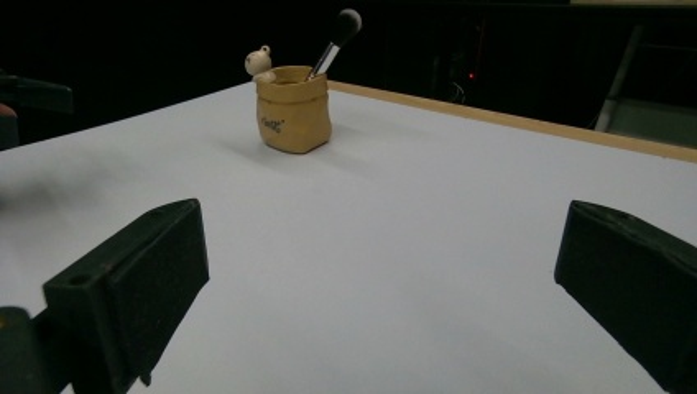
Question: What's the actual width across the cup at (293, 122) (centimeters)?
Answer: 7.6

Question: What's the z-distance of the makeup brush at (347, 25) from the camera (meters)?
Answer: 0.350

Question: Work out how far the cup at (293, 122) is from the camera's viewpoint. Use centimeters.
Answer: 36.9

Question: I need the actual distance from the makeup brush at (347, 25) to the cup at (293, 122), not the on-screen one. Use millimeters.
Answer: 109

